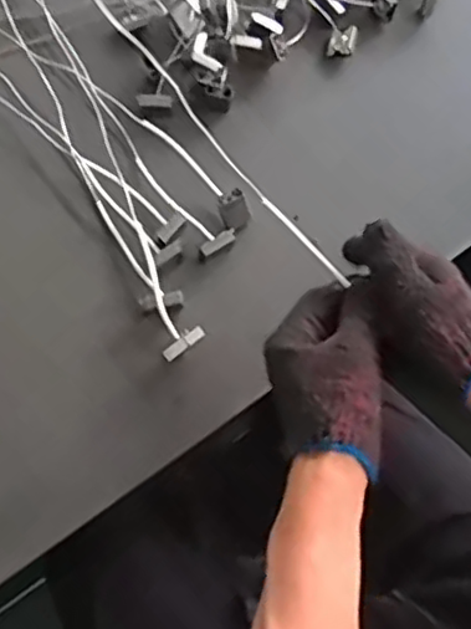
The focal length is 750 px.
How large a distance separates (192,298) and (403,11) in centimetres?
39.6

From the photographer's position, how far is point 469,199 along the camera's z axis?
840mm

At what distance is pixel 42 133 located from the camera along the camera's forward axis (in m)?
0.73

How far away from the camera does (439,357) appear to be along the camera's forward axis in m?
0.48

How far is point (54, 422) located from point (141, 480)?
0.298 ft

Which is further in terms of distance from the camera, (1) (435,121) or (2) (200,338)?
(1) (435,121)

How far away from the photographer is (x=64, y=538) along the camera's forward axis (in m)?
0.66

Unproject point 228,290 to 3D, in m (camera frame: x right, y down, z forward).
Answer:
(-0.007, -0.023, 0.670)

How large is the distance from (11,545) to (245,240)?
32.7 cm

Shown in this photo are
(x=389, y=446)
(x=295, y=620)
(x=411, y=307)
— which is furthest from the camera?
(x=389, y=446)

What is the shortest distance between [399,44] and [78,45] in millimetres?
346

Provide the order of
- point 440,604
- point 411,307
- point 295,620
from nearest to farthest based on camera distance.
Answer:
point 295,620
point 411,307
point 440,604

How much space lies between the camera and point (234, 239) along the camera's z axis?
68.0cm

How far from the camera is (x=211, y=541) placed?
0.86 meters

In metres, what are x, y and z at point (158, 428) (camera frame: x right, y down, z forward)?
(-0.066, 0.095, 0.655)

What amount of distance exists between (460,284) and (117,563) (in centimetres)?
36.2

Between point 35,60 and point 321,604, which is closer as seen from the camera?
point 321,604

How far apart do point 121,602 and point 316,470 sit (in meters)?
0.25

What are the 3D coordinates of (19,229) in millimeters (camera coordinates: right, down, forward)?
(-206, -82, 709)

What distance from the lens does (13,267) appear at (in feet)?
2.28

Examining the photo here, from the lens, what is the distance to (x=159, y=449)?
0.66m

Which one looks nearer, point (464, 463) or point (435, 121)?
point (464, 463)

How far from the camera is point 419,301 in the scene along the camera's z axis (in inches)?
19.16
